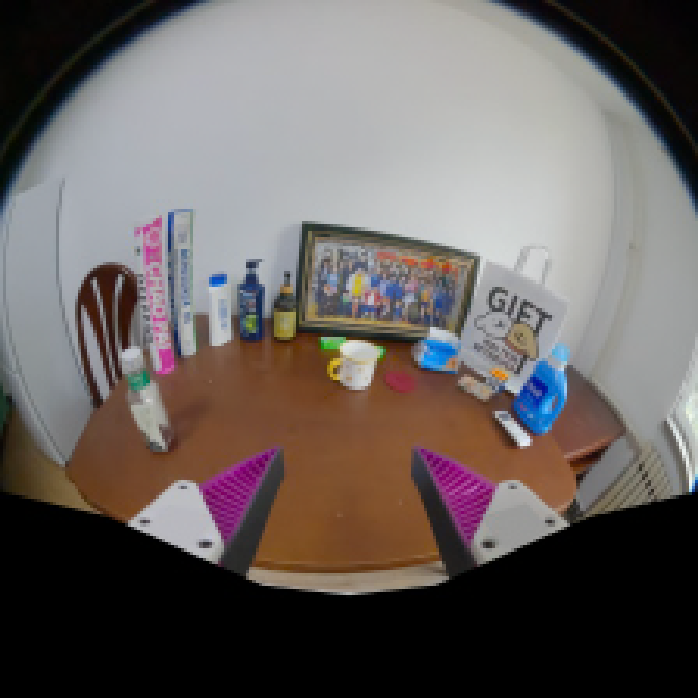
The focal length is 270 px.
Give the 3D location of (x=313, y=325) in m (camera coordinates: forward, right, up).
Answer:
(0.860, -0.120, 0.070)

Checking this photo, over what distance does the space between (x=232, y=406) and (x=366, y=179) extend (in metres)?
0.75

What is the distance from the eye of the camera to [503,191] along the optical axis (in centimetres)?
78.3

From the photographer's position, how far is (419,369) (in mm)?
787

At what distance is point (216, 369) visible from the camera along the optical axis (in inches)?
24.94

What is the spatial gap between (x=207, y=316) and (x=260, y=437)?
57.6 centimetres

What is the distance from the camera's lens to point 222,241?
0.77 m

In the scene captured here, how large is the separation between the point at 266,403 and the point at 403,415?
30.9cm

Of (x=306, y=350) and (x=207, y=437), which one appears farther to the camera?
(x=306, y=350)

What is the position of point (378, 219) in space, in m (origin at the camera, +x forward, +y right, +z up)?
(0.809, 0.090, 0.413)

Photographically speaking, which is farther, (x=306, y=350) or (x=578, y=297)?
(x=578, y=297)

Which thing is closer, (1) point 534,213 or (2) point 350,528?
(2) point 350,528

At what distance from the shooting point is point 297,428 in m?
0.52

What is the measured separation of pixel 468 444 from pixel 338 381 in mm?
352

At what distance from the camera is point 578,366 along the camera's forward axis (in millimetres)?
1212

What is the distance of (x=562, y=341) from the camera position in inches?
46.63

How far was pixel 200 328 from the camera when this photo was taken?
0.79 m

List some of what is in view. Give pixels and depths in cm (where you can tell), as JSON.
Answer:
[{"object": "white gift bag", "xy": [515, 338], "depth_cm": 70.2}, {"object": "wooden chair", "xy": [107, 319]}, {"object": "round wooden table", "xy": [328, 468], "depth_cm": 45.1}, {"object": "white cup", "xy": [359, 366], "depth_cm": 62.1}]
